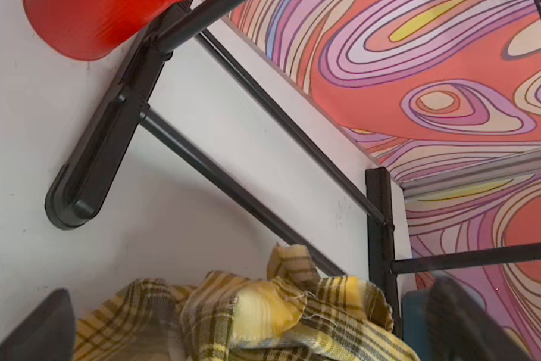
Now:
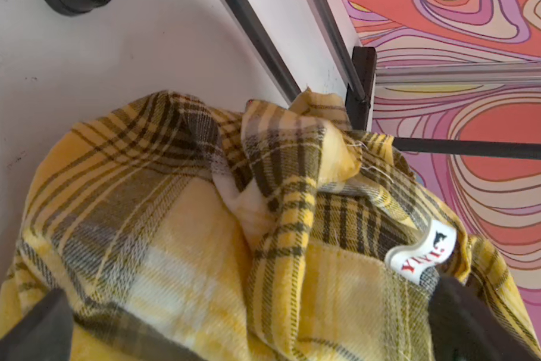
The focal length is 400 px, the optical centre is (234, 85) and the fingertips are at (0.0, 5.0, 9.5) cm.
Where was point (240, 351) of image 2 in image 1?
out of view
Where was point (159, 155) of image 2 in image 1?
[136, 336]
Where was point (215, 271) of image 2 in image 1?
out of view
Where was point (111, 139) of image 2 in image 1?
[100, 328]
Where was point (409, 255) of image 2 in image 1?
out of view
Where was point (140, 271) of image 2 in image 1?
out of view
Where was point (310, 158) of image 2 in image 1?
[220, 327]
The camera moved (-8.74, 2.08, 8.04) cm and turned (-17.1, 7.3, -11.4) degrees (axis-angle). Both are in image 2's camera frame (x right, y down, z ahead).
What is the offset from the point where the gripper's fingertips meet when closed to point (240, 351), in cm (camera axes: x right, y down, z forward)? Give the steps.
Match in image 1: out of view, so can't triangulate
Depth by eye ≈ 14.5 cm
Right of the camera ≈ 0.2 cm
Down from the camera ≈ 9.0 cm
From the fingertips = (right, down, depth) - fingertips = (0.2, 9.0, 14.5) - (0.0, 5.0, 9.5) = (0.2, 4.0, 5.0) cm
Between the fingers? no
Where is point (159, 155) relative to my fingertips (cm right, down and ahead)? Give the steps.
Match in image 1: (136, 336)
Lens distortion: small
Corrected for the turn = (136, 336) rotated by (17.1, -7.3, 11.4) degrees = (62, 174)
Parallax in x = 62 - 159 = -97 px
Pixels from centre = 62 - 234 = -172 px
Depth = (focal length * move right - pixels from centre * move ahead) / parallax = (400 * (-8.74) - (-172) * 8.04) / (-97) = (-3496 - (-1382.88)) / (-97) = -2113.12 / (-97) = 21.8 cm
Right of the camera ≈ -4.1 cm
Down from the camera ≈ 3.6 cm
From the fingertips = (right, down, depth) - fingertips = (-4.1, 3.6, 21.8) - (0.0, 5.0, 9.5) = (-4.1, -1.4, 12.3) cm
Between the fingers? no
